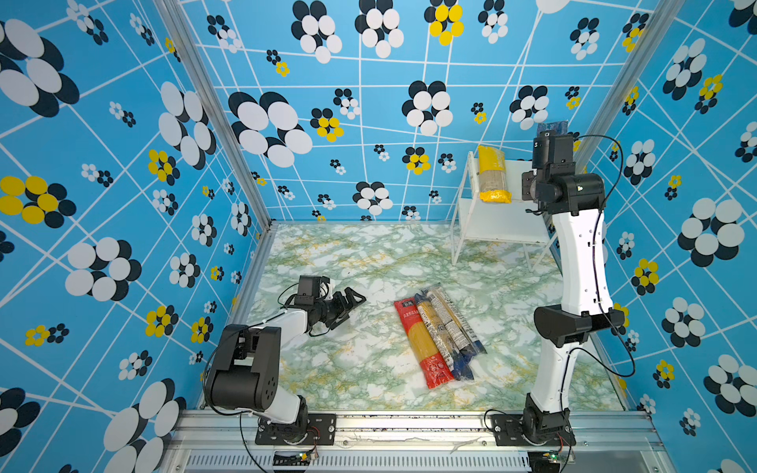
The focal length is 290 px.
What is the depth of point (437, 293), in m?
0.977
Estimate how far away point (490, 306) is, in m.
0.980
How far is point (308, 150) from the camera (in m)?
1.017
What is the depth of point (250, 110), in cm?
90.0
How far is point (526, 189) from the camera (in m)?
0.672
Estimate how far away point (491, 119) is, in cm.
93.2
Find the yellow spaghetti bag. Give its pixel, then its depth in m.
(493, 187), 0.800 m
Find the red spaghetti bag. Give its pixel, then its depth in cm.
(431, 363), 82.5 cm
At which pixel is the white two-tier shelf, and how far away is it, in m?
(502, 223), 1.043 m
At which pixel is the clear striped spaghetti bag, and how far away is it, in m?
(460, 333), 0.886 m
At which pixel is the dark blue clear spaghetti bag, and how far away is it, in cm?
(452, 353), 83.2 cm
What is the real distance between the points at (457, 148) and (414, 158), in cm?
15.3
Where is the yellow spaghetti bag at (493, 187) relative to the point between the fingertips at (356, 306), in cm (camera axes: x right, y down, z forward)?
39.0, -35.3, -12.7
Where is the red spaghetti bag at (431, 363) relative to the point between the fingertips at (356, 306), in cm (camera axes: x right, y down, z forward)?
22.4, 14.0, -10.2
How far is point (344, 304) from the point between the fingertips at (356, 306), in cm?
10.2
